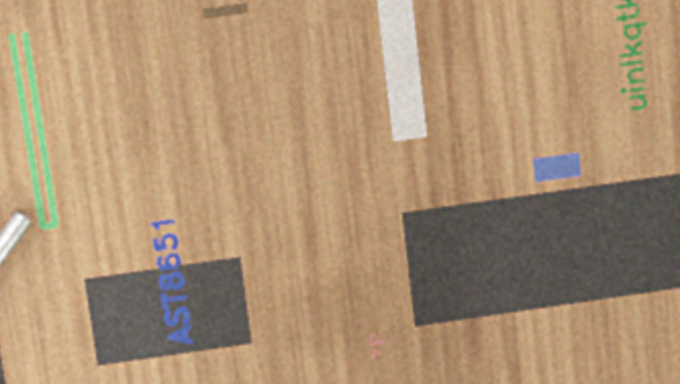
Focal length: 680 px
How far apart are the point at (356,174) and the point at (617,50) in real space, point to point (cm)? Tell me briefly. roughly 8.8 cm
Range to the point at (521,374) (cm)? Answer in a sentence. I'd say 22.7 cm.
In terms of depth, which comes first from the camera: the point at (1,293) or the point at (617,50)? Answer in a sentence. The nearer one is the point at (1,293).
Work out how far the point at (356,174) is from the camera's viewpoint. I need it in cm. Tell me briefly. Roughly 21.3 cm from the viewpoint.
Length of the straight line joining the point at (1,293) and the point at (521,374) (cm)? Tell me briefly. About 16.4 cm, straight-line.
